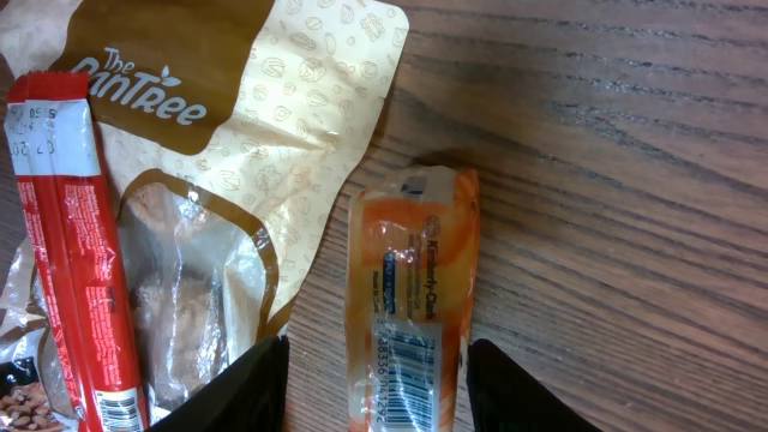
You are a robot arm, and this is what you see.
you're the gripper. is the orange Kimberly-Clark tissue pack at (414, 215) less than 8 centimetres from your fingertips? Yes
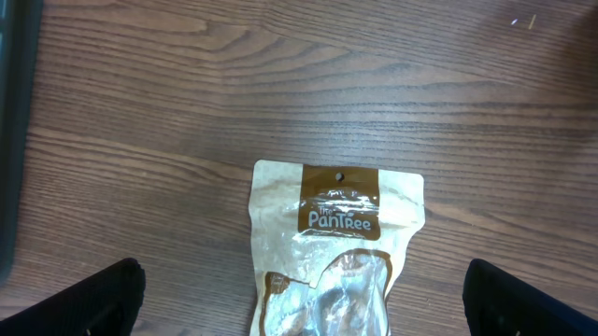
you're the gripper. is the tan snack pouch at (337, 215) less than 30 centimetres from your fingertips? Yes
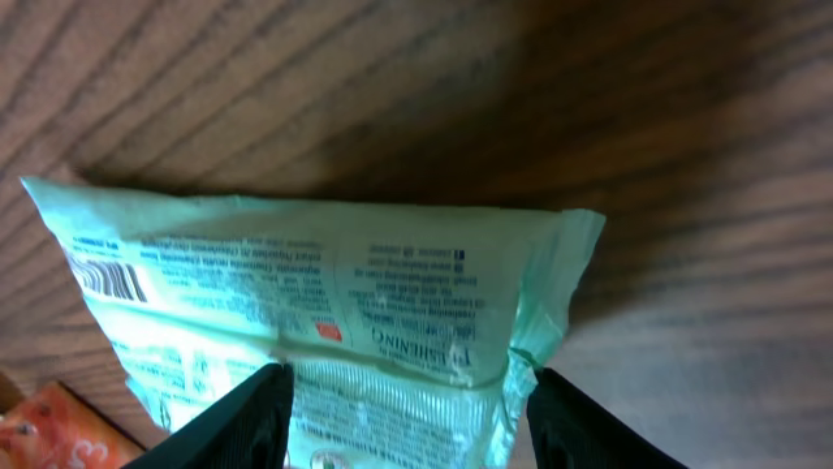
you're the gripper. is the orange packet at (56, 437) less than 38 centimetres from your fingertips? Yes
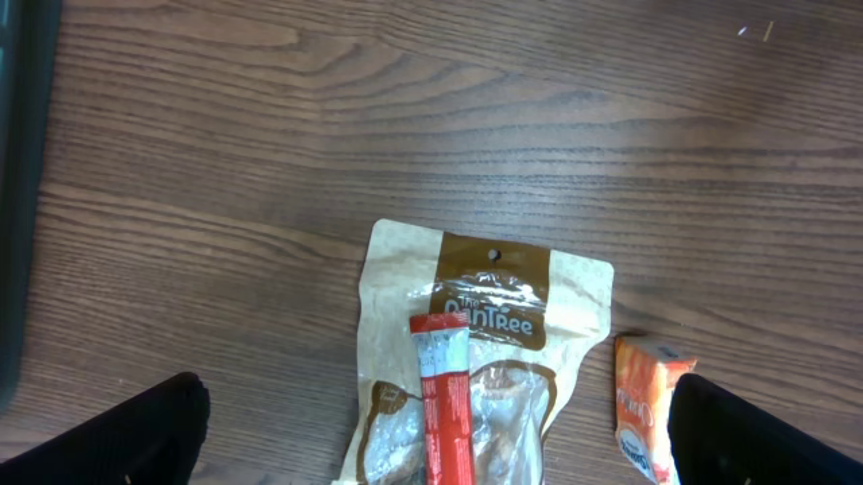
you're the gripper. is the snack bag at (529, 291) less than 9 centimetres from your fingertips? No
